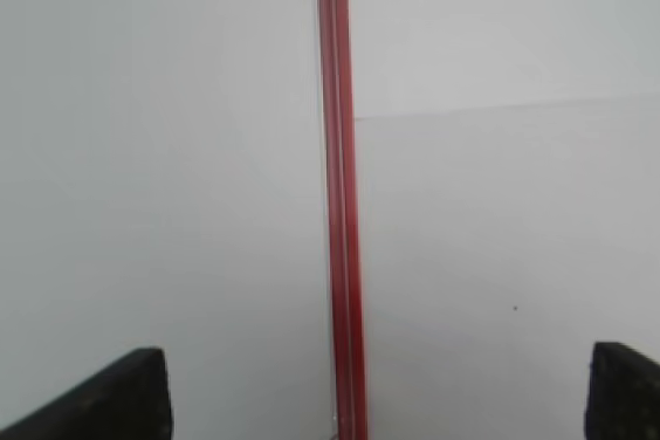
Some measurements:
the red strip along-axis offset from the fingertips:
8.6 cm
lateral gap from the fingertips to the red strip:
left: 1.3 cm
